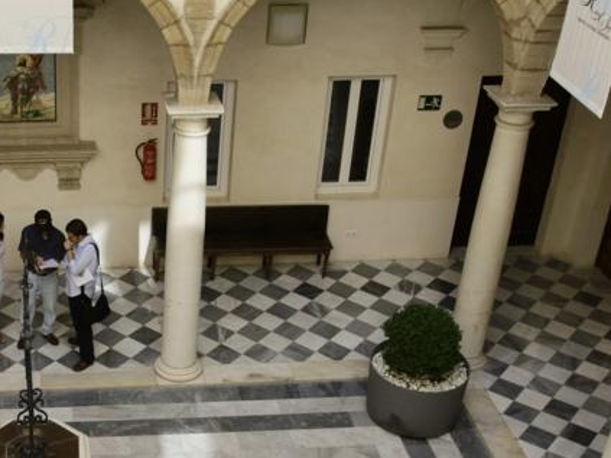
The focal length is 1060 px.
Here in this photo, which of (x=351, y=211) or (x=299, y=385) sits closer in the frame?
(x=299, y=385)

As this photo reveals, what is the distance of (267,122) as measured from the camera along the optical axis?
12909 millimetres

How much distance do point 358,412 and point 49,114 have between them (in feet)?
15.8

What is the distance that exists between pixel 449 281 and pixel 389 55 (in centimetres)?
297

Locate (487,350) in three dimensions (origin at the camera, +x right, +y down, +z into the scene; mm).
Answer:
(1957, 1364, 12629)

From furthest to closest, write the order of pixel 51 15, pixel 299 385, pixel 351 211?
pixel 351 211
pixel 299 385
pixel 51 15

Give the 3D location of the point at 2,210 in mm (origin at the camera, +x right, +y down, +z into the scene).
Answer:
(-3673, -236, 12567)

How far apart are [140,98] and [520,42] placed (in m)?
4.17

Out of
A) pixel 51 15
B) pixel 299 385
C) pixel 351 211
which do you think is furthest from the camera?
pixel 351 211

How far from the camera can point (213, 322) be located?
490 inches

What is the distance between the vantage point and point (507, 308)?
13503 millimetres

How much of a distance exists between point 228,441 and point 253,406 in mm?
643

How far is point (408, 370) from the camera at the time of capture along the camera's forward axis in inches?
418

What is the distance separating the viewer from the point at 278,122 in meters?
12.9

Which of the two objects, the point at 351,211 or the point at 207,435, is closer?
the point at 207,435

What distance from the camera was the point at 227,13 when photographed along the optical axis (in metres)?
9.67

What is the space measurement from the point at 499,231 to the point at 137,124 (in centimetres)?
414

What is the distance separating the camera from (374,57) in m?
12.9

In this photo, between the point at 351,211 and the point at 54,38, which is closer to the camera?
the point at 54,38

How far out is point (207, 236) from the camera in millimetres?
13244

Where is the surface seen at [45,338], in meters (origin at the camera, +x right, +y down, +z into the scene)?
(-2.93, 1.25, 11.77)

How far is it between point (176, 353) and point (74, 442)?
2.51 metres

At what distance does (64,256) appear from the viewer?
10786 mm
